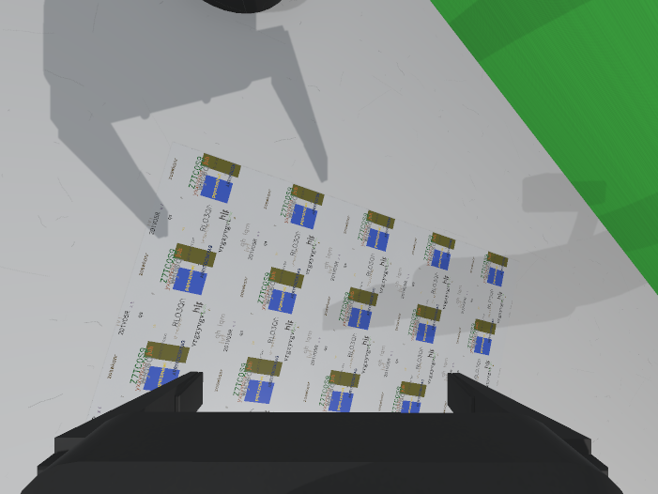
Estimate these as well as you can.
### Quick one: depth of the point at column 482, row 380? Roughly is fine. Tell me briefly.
0.30m or so.

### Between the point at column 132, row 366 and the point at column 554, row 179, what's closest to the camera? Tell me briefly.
I'd say the point at column 132, row 366.

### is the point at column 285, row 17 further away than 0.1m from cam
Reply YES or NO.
YES

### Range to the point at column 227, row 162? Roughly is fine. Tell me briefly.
Somewhere near 0.23m.

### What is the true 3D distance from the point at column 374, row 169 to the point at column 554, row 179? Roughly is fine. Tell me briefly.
I get 0.19m.

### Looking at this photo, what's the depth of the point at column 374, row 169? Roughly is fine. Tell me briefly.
About 0.27m from the camera.

